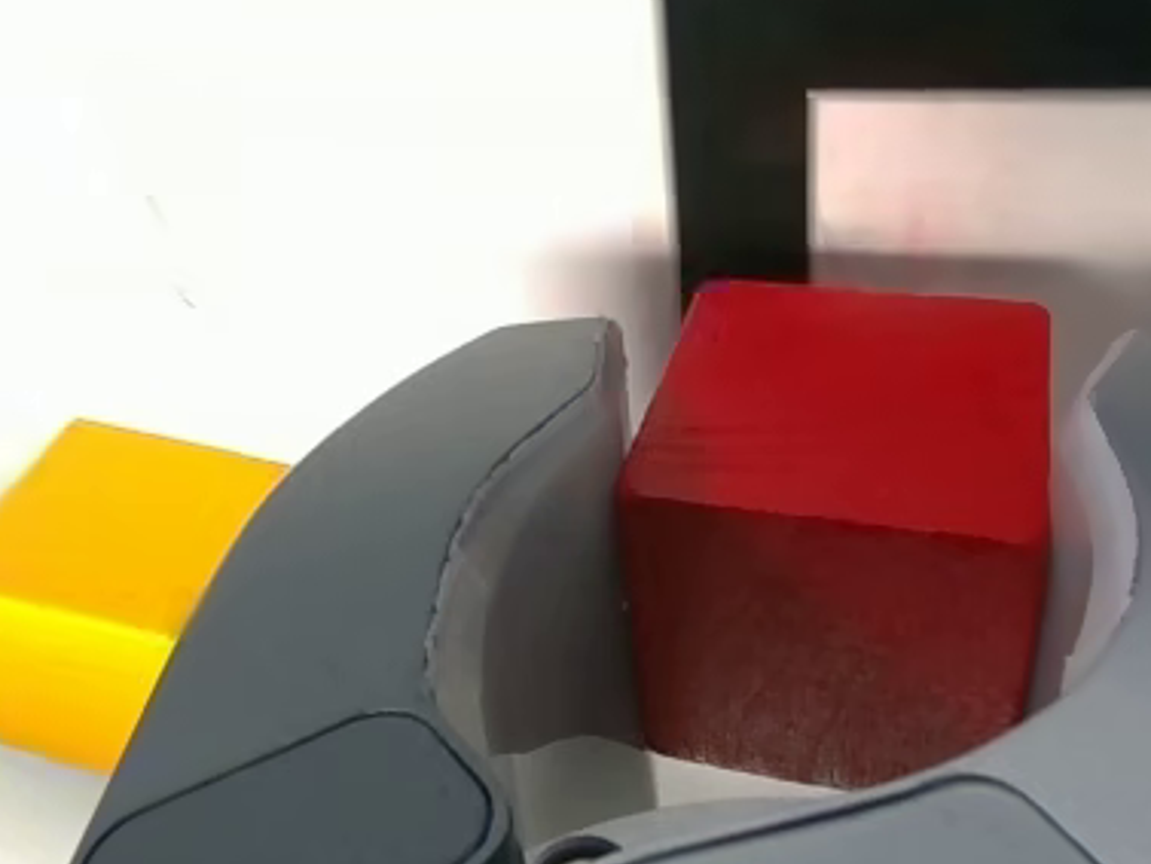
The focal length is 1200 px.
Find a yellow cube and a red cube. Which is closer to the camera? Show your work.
Yellow cube: pixel (102, 581), depth: about 17.7 cm
Red cube: pixel (844, 526), depth: about 10.7 cm
Comparison: 10.7 < 17.7
Closer to the camera: red cube
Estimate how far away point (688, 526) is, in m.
0.112
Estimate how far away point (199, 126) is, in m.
0.162
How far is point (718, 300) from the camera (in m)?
0.136
